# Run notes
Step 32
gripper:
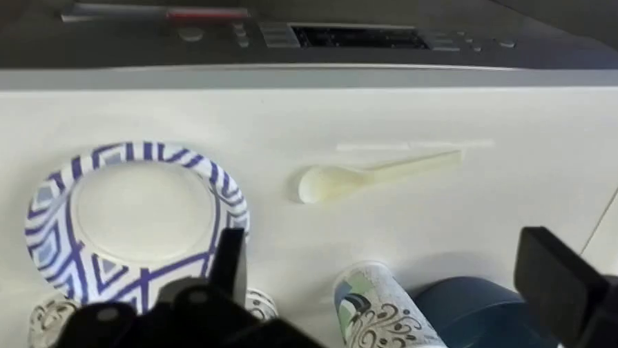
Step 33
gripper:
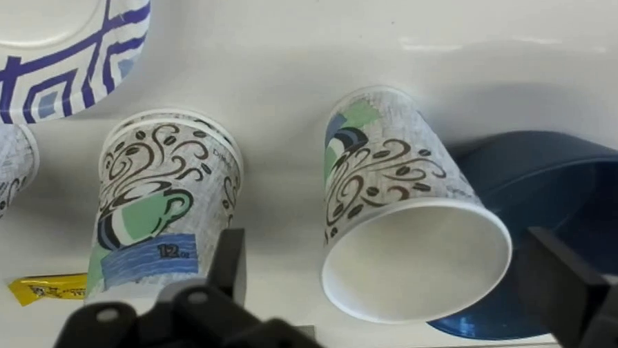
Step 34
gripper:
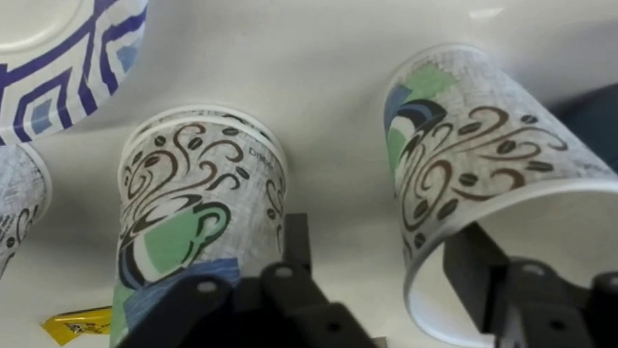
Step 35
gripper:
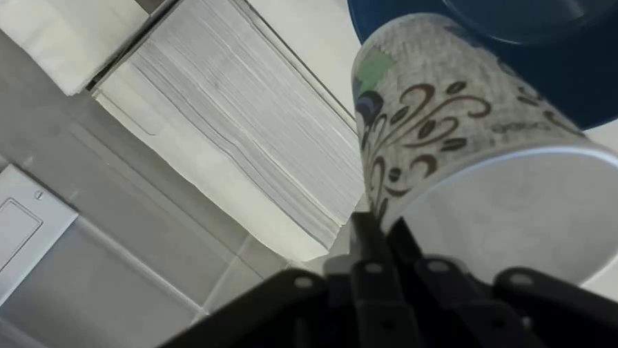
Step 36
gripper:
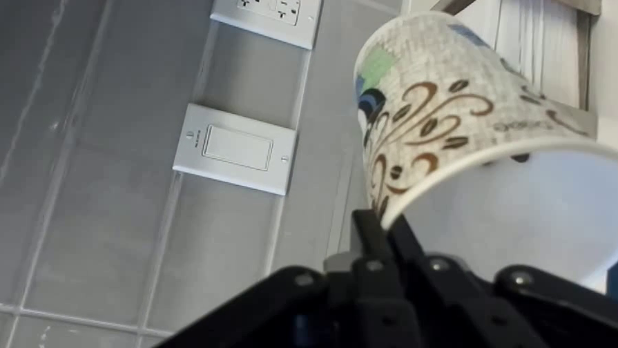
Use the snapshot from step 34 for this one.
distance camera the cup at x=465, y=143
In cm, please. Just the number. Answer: 17.8
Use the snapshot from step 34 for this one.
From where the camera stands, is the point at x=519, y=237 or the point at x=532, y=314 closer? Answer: point at x=532, y=314
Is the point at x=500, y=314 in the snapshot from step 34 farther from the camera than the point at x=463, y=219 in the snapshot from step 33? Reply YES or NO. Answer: NO
